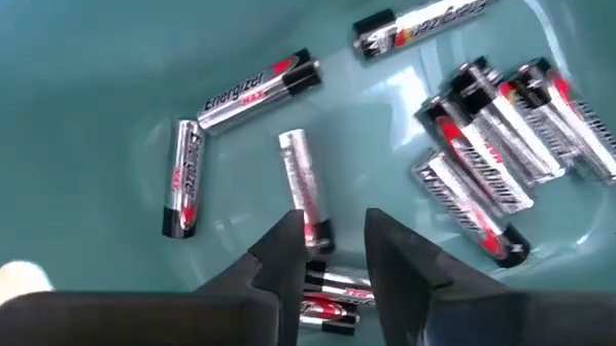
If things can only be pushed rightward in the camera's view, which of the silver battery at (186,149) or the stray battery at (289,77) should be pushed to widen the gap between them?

The stray battery.

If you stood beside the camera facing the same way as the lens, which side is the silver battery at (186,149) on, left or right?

Left.

